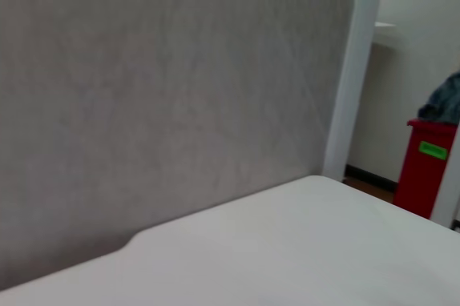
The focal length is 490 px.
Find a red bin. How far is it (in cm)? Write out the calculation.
Location: (430, 144)
Edge pixels: (403, 162), (443, 172)
Apparent span = √((443 - 403)² + (172 - 162)²) = 41 px
Actual span ≈ 16.9 cm
Distance = focal length · actual span / apparent span = 490 · 16.9 / 41 = 202.0 cm
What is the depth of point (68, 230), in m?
0.590
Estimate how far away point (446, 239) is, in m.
0.714
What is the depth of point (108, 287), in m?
0.547
